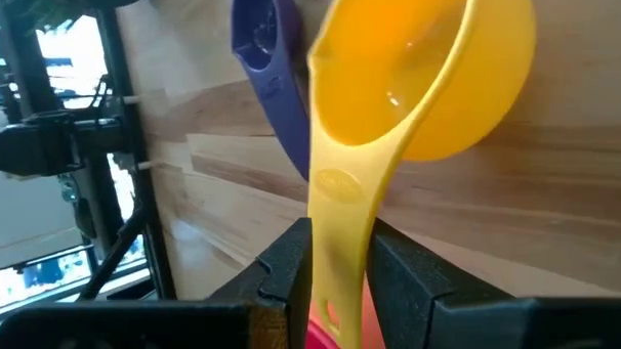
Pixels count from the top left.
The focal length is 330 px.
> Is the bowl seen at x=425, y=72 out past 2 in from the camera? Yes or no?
yes
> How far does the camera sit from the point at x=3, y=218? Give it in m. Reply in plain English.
From the lens, the point at x=3, y=218 is about 2.070 m away.
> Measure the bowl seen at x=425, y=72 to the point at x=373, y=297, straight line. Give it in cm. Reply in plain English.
As the crow flies, the bowl seen at x=425, y=72 to the point at x=373, y=297 is 8.5 cm.
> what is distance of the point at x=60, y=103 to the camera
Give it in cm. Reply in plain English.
Seen from the camera, the point at x=60, y=103 lies at a depth of 76.8 cm.
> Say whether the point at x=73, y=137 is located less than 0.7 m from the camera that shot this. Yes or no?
yes
